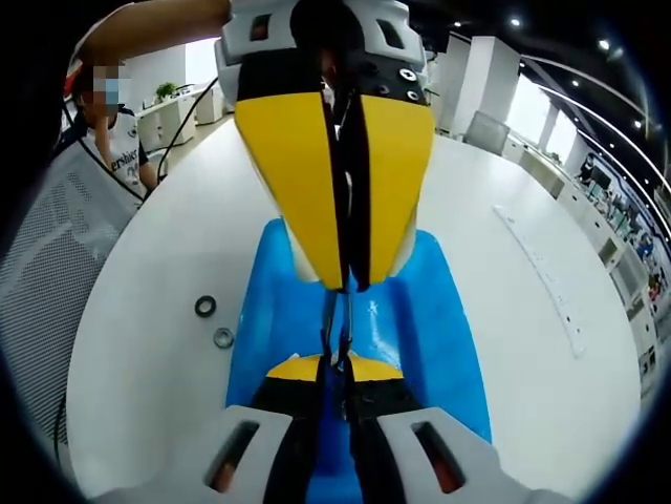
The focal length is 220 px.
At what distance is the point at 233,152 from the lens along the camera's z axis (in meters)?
0.34

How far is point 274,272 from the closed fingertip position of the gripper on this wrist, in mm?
74

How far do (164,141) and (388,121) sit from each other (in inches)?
145.26

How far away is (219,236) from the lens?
0.656ft

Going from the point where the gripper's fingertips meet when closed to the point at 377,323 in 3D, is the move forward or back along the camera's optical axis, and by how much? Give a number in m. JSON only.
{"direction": "forward", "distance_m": 0.030}

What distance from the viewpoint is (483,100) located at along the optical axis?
2474mm

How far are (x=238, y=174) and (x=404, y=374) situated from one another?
1.041ft

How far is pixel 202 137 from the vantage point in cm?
241.3

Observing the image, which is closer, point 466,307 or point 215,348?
point 215,348

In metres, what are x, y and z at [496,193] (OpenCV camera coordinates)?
(0.340, -0.135, 0.373)

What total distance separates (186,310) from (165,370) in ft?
0.17

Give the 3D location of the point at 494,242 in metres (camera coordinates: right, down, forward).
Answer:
(0.216, -0.020, 0.251)

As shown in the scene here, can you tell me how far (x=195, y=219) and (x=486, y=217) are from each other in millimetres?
407

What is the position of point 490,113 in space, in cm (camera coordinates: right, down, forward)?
(272.3, -255.1, 264.3)

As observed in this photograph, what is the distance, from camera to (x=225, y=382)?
114 mm

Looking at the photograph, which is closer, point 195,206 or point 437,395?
point 437,395

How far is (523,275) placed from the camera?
0.21m

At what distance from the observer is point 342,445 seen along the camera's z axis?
95mm

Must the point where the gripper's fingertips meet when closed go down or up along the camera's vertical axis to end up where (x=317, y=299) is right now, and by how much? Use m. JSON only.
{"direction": "up", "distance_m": 0.030}

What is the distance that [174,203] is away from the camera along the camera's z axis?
231 mm

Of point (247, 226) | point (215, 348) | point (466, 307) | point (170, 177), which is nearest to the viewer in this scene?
point (215, 348)

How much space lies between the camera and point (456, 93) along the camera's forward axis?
2923 mm

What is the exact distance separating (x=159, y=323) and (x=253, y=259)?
10.2 cm

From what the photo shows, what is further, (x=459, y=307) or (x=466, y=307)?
(x=466, y=307)

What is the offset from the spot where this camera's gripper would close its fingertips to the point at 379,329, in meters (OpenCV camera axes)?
(0.026, -0.009, 0.027)

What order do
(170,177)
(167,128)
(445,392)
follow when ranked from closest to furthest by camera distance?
(445,392)
(170,177)
(167,128)

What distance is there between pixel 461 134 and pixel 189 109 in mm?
3587
